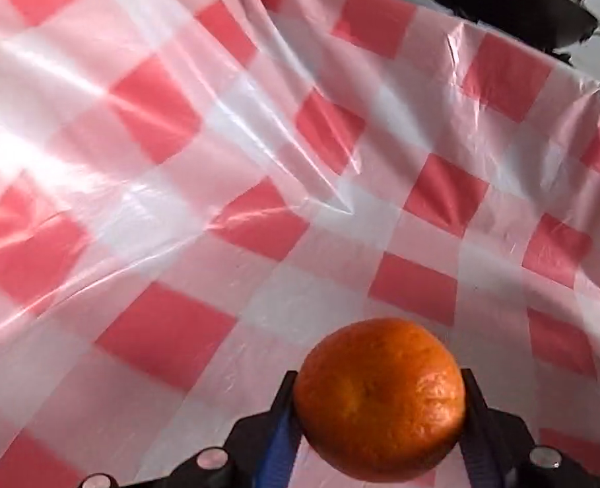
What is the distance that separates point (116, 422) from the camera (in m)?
0.144

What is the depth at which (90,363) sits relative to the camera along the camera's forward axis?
6.49 inches

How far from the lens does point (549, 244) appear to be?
0.303 meters

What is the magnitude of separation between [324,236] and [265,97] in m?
0.109

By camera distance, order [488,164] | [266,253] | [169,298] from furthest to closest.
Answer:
1. [488,164]
2. [266,253]
3. [169,298]

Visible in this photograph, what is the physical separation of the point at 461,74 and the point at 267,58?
0.490 ft

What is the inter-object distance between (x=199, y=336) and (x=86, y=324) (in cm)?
6.1

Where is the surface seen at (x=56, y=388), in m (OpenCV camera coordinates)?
(-0.112, 0.059, 0.149)

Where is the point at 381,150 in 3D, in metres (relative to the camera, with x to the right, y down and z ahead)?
(0.063, -0.076, 0.317)

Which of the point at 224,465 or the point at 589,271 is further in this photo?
the point at 589,271

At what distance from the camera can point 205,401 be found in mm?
163

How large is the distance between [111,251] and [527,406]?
0.243 m

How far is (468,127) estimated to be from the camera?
0.938ft

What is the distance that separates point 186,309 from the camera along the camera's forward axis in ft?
0.672

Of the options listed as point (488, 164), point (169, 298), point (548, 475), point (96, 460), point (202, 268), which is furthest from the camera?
point (488, 164)

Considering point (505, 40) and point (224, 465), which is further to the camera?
point (505, 40)

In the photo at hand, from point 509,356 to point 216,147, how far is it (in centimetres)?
22.0

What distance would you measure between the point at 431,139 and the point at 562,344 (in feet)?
0.606

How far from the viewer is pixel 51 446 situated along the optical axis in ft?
0.417

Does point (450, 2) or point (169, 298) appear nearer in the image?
point (169, 298)

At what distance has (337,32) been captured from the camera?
0.292 m

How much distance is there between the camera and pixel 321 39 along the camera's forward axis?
0.971ft

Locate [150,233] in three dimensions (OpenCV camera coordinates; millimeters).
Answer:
(-88, -7, 225)
